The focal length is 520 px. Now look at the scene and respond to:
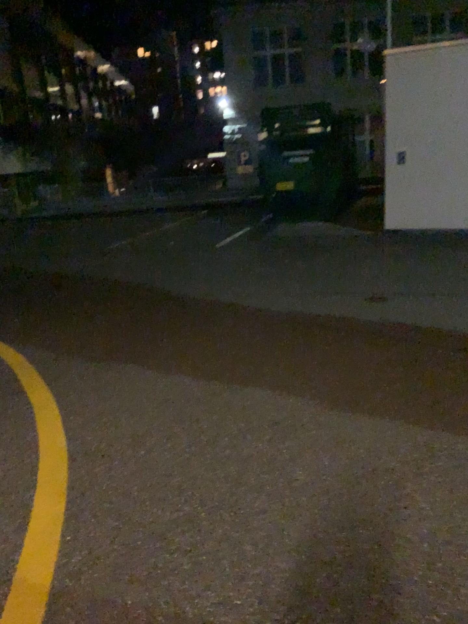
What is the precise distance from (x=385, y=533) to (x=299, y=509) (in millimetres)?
384

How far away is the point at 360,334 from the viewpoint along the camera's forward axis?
15.8 ft

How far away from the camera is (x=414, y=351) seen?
14.0 feet

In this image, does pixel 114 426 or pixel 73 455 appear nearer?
pixel 73 455

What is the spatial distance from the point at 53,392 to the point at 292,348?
1992 mm

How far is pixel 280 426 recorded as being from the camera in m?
3.16

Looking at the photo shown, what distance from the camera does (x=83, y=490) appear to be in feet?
8.61

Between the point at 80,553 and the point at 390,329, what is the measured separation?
3.51 m

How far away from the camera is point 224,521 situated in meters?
2.30

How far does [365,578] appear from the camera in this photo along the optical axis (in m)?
1.93

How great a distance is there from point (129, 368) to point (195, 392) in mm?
831

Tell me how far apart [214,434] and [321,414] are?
696 mm

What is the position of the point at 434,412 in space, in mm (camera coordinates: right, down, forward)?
(1239, 659, 3207)

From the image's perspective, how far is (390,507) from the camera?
7.62 ft

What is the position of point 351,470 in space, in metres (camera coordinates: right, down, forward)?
(0.60, 0.84, 2.63)

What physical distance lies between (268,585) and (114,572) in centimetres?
61

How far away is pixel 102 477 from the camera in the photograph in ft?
8.93

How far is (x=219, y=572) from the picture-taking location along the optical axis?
201 cm

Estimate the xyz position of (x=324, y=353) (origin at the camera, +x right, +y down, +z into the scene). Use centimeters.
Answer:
(77, 41, 437)
